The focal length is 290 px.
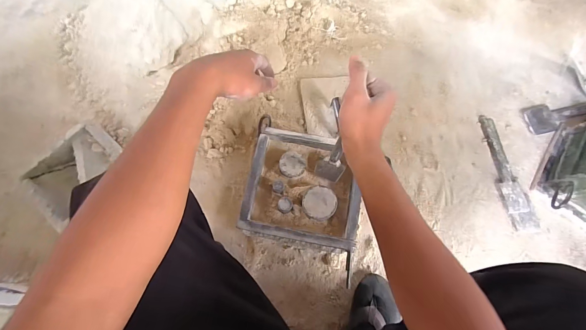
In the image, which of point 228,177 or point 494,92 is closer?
point 228,177

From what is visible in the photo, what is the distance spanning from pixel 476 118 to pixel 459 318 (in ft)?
2.393

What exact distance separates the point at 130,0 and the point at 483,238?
42.48 inches

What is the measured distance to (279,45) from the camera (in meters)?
0.819

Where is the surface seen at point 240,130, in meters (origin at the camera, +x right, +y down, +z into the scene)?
(-0.143, -0.092, 0.773)

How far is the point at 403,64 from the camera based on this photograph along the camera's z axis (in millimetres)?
865

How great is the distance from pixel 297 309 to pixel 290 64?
2.152 ft

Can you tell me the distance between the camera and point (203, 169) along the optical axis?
2.433 ft

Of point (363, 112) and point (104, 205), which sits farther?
point (363, 112)

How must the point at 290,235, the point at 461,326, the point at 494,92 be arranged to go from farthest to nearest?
1. the point at 494,92
2. the point at 290,235
3. the point at 461,326

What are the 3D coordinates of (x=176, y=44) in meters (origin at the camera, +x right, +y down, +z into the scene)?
(-0.312, -0.323, 0.764)

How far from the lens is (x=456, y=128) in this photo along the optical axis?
807mm

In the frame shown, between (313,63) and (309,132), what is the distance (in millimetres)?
233

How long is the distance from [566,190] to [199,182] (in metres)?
0.884

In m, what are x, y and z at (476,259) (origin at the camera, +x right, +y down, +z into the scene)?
(0.441, 0.226, 0.687)

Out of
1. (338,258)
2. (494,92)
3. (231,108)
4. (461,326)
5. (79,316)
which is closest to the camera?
(79,316)

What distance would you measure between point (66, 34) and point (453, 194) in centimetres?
119.9

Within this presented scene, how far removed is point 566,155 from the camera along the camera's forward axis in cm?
74.3

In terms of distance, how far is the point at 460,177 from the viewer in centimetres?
76.4

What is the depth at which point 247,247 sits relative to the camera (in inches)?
27.13

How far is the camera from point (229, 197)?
0.725 m

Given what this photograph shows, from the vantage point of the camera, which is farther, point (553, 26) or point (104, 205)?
point (553, 26)

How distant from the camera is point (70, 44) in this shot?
837mm
